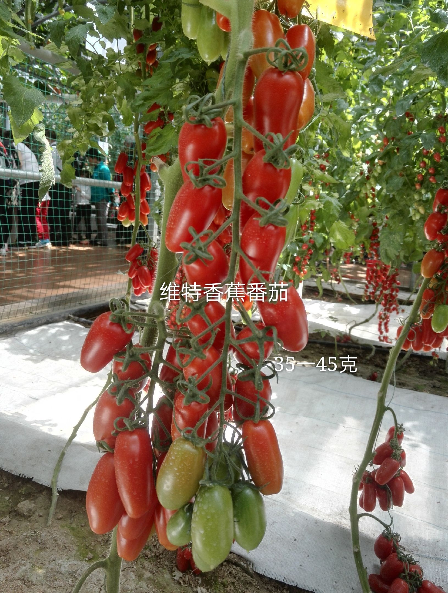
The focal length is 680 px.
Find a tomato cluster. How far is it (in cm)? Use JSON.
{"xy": [381, 284], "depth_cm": 206.1}
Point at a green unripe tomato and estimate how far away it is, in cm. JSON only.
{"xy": [212, 526], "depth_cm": 52.1}
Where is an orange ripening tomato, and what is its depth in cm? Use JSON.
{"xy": [263, 456], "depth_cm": 55.2}
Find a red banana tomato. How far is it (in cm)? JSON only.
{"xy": [134, 471], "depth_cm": 57.2}
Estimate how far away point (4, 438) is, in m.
1.304
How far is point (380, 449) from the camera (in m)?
1.136
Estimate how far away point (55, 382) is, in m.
1.696
